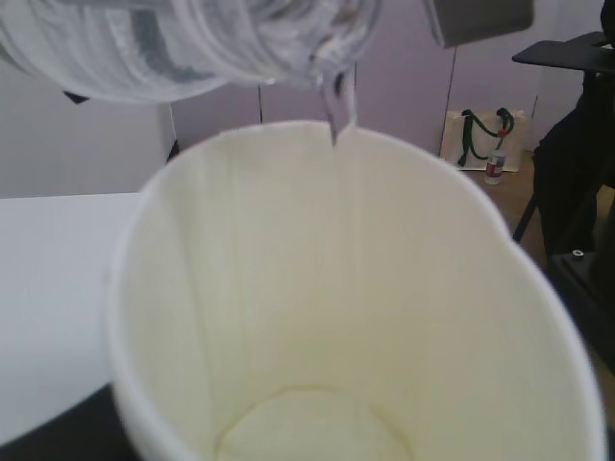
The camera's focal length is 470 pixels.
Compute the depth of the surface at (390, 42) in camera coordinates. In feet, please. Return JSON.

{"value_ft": 6}

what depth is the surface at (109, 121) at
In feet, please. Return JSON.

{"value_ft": 4}

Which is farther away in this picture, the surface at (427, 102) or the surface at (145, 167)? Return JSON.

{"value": "surface at (427, 102)"}

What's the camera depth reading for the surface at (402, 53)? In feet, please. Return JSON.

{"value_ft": 6}

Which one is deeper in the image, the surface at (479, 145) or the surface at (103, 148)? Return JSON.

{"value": "surface at (479, 145)"}

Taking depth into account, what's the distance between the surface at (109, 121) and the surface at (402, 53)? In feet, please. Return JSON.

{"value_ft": 4}

